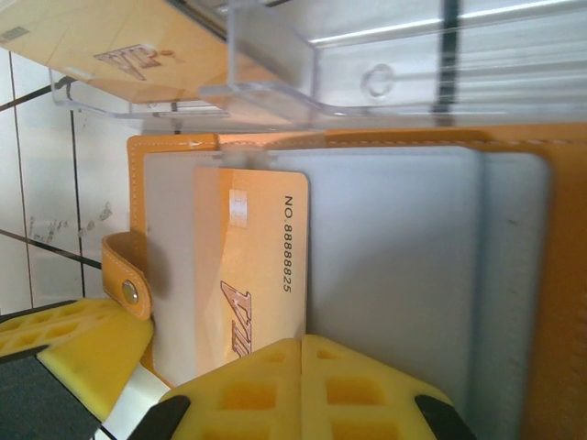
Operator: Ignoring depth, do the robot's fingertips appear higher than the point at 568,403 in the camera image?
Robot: Yes.
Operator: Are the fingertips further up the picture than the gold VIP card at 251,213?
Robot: No.
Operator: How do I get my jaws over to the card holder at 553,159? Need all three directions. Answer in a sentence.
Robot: Shift 4.2 centimetres to the right, 5.5 centimetres up and 0.8 centimetres back.
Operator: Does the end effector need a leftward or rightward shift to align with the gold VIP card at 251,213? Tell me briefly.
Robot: Left, that's it.
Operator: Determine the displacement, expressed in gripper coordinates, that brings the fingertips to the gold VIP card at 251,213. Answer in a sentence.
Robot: You'd move 1.3 centimetres to the left, 3.1 centimetres up and 2.1 centimetres forward.
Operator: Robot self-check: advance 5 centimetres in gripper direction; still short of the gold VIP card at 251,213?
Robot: No.
